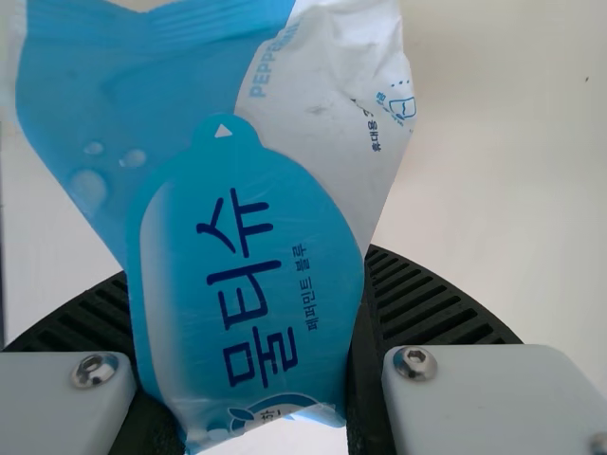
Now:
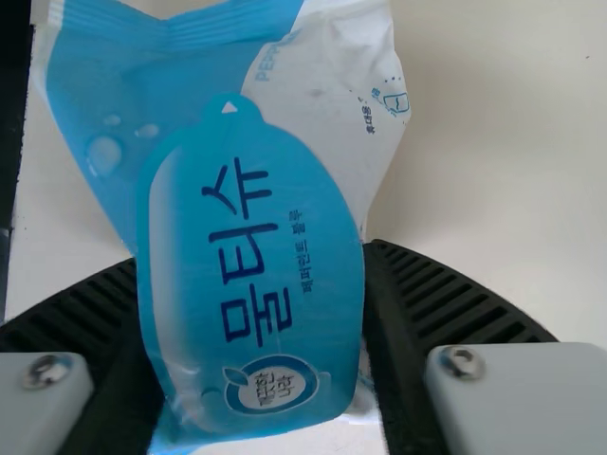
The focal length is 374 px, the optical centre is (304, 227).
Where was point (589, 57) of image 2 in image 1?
out of view
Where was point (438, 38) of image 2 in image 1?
out of view
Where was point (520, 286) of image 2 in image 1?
[449, 142]
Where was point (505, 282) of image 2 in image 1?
[436, 139]
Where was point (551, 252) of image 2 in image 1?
[472, 109]
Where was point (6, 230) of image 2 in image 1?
out of view
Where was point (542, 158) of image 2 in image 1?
[453, 26]
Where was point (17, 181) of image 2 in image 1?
out of view
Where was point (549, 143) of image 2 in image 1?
[457, 12]
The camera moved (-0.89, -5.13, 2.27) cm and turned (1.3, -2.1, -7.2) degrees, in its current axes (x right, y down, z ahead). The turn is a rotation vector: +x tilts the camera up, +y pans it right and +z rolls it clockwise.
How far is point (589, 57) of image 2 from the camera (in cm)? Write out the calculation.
Match in image 1: out of view, so can't triangulate
Estimated depth ≈ 14.2 cm
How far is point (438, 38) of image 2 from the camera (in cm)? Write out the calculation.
Match in image 1: out of view, so can't triangulate
Estimated depth ≈ 13.7 cm
